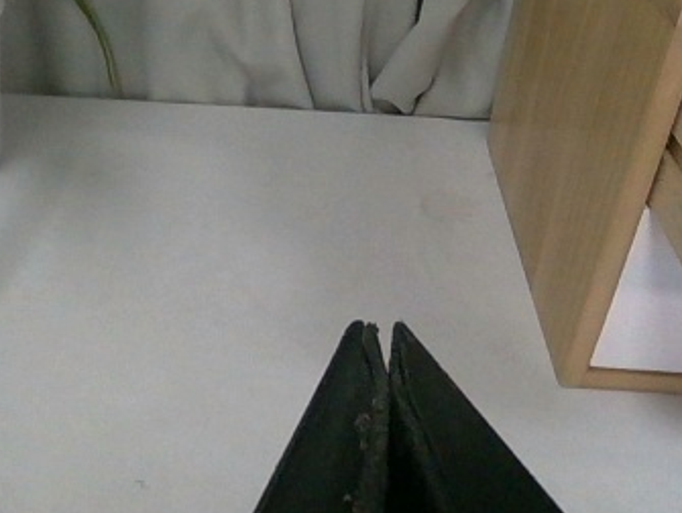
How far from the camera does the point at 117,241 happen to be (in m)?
0.519

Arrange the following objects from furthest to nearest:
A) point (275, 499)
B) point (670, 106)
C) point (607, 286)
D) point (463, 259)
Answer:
1. point (463, 259)
2. point (607, 286)
3. point (670, 106)
4. point (275, 499)

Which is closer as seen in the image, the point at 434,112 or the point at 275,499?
the point at 275,499

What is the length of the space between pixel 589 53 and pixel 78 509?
339 mm

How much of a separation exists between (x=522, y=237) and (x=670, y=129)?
0.195 m

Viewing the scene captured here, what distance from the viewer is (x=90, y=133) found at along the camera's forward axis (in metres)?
0.624

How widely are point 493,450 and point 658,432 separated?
0.388m

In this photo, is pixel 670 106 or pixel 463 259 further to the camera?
pixel 463 259

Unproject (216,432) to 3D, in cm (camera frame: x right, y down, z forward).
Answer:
(-6.2, 8.7, 40.8)

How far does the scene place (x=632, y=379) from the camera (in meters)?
0.446

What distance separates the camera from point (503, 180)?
0.604 m

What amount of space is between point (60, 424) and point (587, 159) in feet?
0.982

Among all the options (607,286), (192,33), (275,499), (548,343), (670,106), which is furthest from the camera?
(192,33)

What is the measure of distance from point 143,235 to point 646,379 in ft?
1.027

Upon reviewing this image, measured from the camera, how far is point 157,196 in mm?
563

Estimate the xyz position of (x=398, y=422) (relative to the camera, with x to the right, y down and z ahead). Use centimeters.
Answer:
(0.6, 1.6, 8.3)

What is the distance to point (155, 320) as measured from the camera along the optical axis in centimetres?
46.5

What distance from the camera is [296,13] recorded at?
62.9 centimetres

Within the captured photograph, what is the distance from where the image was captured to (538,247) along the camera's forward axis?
50.5cm

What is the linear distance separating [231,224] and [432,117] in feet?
0.763

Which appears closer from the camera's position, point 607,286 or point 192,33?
point 607,286

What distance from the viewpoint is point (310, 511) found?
0.228 ft

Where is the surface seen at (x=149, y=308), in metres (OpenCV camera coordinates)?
(-0.112, 0.030, 0.474)
